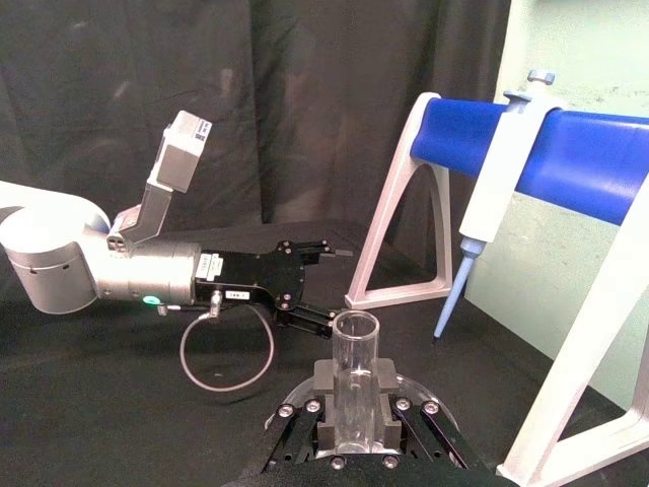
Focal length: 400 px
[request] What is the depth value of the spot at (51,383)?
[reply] 38.4 centimeters
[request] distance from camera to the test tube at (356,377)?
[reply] 13.7 centimeters
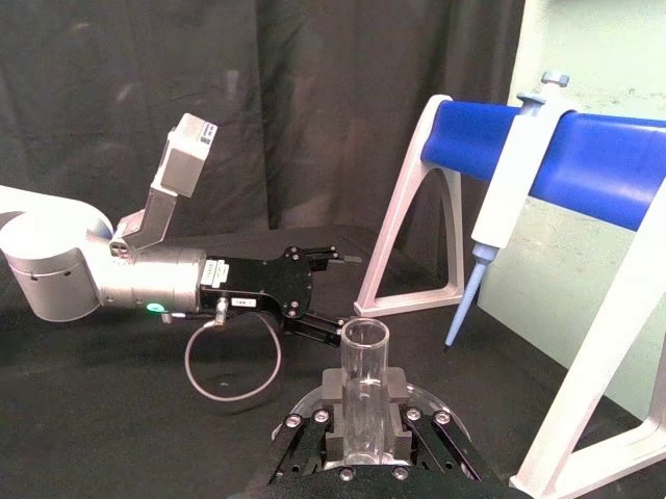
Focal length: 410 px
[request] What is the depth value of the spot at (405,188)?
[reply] 48.3 centimeters
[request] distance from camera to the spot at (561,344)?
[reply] 79.9 centimeters
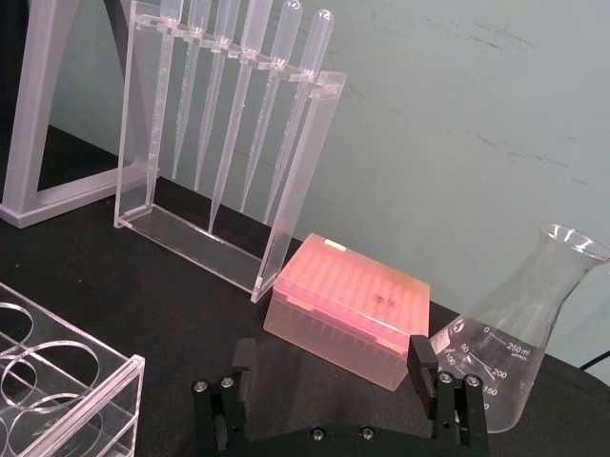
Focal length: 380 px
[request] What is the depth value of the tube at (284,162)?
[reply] 29.1 centimeters
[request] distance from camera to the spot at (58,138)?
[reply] 46.7 centimeters
